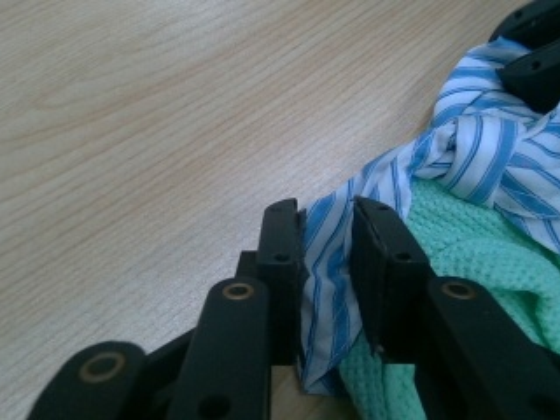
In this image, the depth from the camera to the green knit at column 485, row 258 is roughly 0.09 metres.
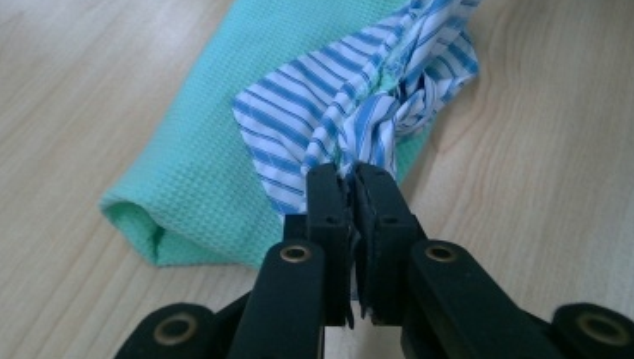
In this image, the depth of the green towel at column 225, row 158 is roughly 0.15 metres.
